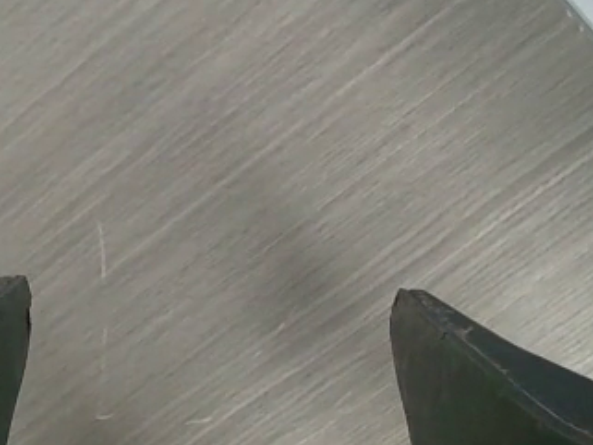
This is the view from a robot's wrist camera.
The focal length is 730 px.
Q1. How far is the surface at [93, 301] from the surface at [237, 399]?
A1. 3.4 inches

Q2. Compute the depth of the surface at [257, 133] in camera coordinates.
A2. 13.6 inches

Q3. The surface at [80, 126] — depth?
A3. 14.2 inches

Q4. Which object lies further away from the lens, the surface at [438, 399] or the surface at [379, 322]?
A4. The surface at [379, 322]

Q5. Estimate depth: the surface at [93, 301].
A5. 13.8 inches

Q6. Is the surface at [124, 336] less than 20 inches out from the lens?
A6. Yes

